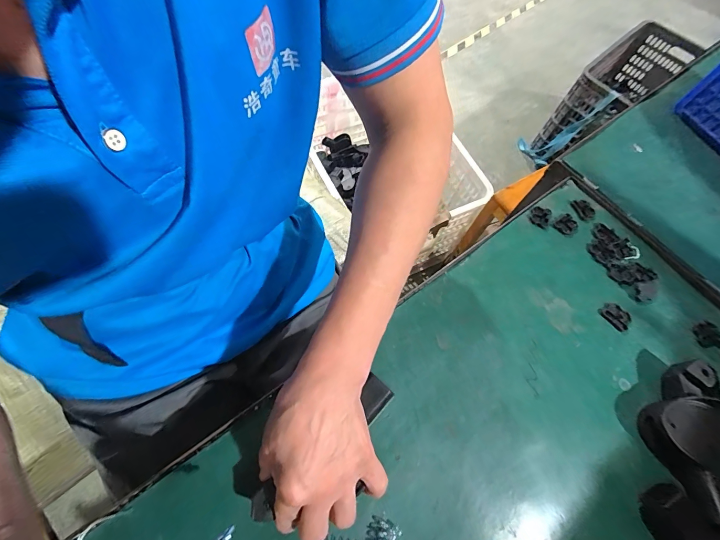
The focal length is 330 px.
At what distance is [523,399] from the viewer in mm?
344

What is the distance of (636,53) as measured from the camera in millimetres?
1466

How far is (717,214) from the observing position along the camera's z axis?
18.78 inches

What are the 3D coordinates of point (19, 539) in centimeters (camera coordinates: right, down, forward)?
(-16.7, 13.2, 16.1)

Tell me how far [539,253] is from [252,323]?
0.365 m

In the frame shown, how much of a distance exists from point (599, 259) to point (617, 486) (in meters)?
0.251

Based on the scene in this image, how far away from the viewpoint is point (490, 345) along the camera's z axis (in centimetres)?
36.3

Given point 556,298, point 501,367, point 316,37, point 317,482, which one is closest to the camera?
point 316,37

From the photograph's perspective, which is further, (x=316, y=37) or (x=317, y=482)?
(x=317, y=482)

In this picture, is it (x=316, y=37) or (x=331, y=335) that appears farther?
(x=331, y=335)

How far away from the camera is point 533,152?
1470 mm

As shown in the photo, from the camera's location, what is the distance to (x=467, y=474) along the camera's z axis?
0.315m

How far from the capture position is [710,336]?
38.0cm

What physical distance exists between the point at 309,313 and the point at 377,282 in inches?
7.62

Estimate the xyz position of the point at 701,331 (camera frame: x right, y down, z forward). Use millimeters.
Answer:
(399, 72, 383)

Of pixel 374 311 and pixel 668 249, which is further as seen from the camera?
pixel 668 249

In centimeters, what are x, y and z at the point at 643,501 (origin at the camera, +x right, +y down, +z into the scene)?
(26.2, 21.4, 30.2)

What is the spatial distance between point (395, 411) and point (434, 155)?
244mm

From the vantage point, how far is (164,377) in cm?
34.9

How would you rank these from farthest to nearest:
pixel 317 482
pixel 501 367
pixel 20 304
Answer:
pixel 501 367 → pixel 20 304 → pixel 317 482

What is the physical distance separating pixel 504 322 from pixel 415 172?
0.734 ft

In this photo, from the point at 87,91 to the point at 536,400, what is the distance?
0.422m

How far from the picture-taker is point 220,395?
45.0 centimetres
